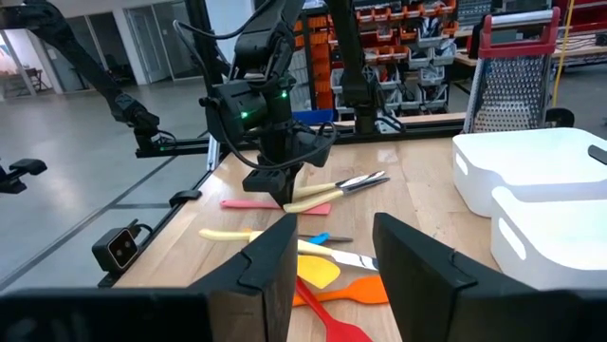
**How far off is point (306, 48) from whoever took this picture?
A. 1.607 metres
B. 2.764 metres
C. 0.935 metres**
B.

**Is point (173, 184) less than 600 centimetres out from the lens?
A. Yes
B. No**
A.

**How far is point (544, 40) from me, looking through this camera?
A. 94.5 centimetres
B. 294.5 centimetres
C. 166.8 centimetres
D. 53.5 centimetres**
D.

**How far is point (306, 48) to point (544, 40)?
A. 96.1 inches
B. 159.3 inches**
A.

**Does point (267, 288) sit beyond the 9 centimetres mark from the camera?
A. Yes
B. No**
B.

